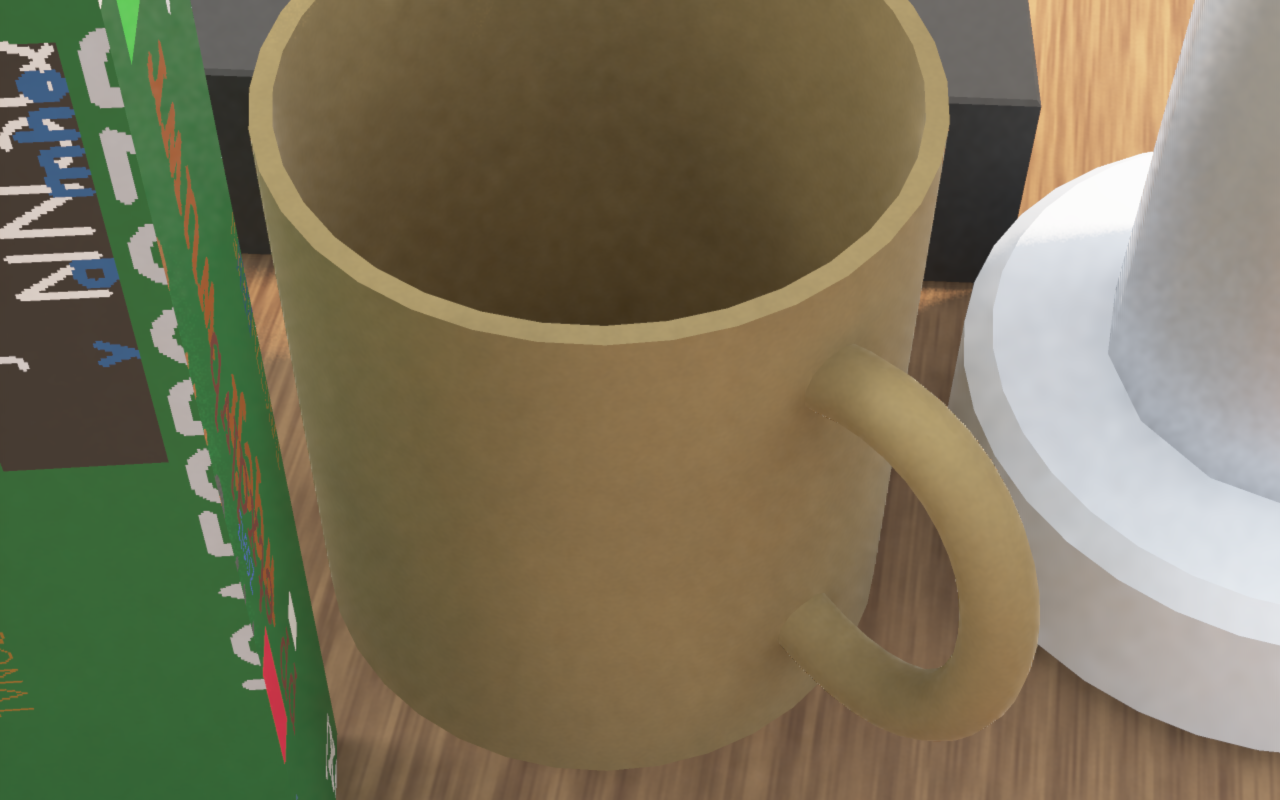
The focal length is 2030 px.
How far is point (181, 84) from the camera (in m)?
0.194
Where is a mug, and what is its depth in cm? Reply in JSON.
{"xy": [638, 457], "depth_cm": 24.9}
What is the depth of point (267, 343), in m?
0.361
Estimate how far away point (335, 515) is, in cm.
29.2
